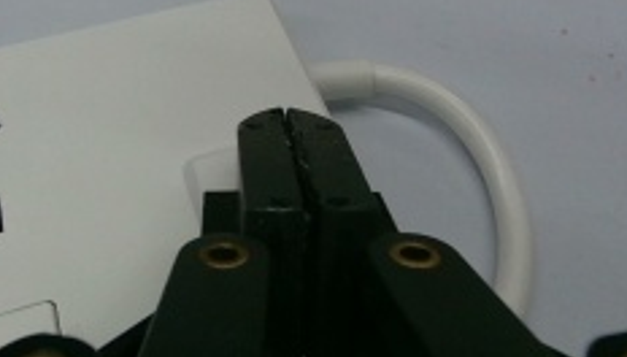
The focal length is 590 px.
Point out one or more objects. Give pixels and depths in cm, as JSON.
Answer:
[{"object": "small raised button", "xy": [214, 169], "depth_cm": 11.5}]

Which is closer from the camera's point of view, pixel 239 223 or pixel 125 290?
pixel 239 223

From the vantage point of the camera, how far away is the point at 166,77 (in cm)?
12.6

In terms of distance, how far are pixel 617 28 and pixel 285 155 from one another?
13.9cm

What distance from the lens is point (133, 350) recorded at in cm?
6.4

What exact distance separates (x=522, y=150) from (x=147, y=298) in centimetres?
10.3

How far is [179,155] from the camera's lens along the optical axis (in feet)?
0.39

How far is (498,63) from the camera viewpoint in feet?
0.56

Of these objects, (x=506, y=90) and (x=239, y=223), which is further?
(x=506, y=90)

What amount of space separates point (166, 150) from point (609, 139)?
115 mm

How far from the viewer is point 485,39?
6.89 inches

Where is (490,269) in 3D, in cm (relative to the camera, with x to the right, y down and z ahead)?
(3.9, 2.0, 14.2)

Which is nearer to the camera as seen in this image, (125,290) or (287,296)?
(287,296)

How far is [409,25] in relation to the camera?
17.4cm

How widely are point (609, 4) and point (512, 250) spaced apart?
0.10 m

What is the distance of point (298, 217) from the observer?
0.08m

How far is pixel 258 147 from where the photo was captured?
9.1cm

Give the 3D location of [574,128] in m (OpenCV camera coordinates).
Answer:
(0.067, -0.014, 0.163)
